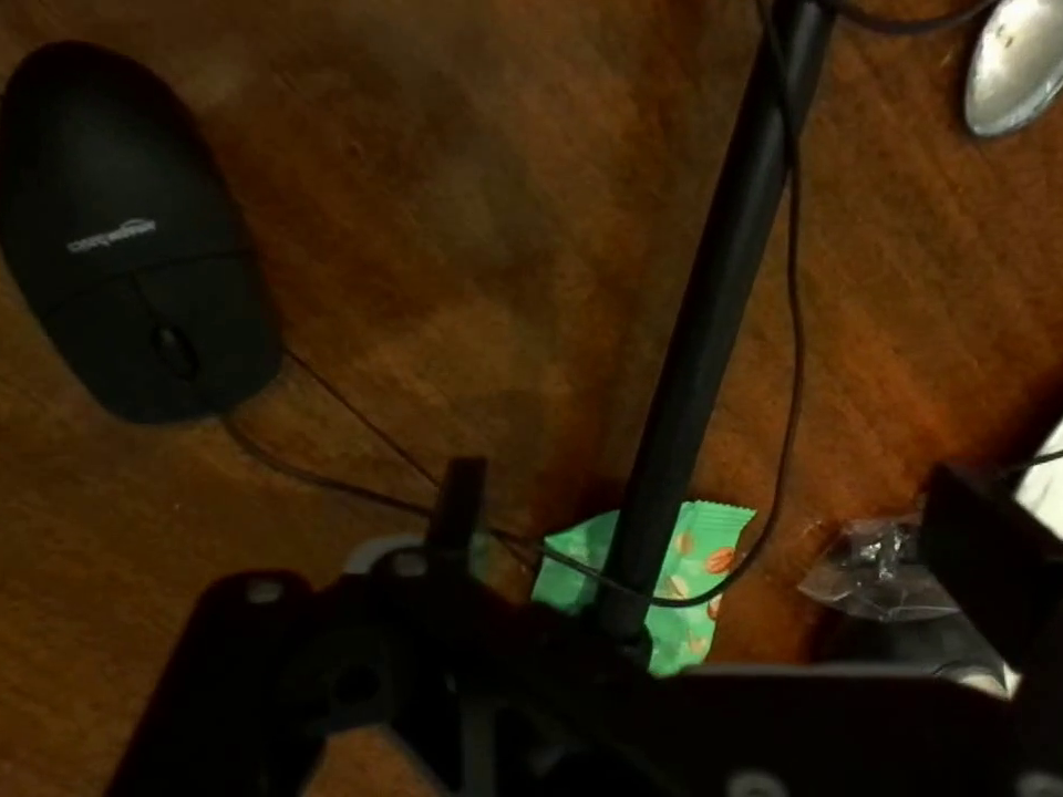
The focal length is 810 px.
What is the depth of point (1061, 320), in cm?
34.0
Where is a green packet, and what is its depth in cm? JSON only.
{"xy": [699, 562], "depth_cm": 30.8}
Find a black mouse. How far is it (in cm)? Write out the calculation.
Position in the image: (123, 236)
Opposite edges: (18, 286), (225, 184)
Apparent size = sqrt((225 - 18)**2 + (286 - 184)**2) = 231 px
Physical size ~ 5.9 cm
Distance = focal length * physical size / apparent size = 810 * 5.9 / 231 = 20.7 cm
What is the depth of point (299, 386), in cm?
26.8
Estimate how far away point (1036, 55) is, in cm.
27.6
